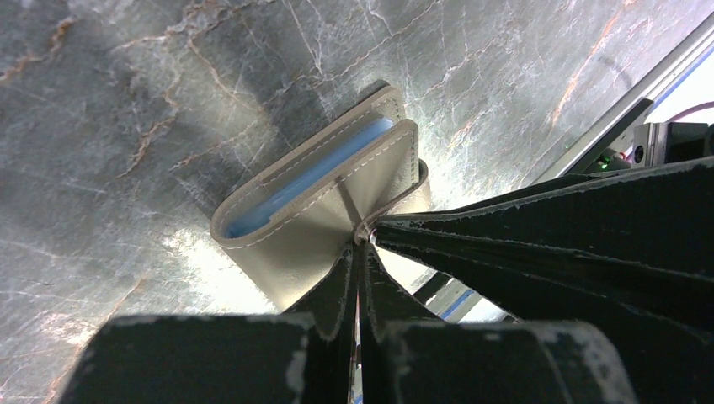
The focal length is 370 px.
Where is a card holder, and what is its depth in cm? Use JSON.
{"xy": [284, 252], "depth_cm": 12.0}
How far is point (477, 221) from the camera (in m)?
0.102
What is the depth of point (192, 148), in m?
0.096
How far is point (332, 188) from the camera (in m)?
0.114
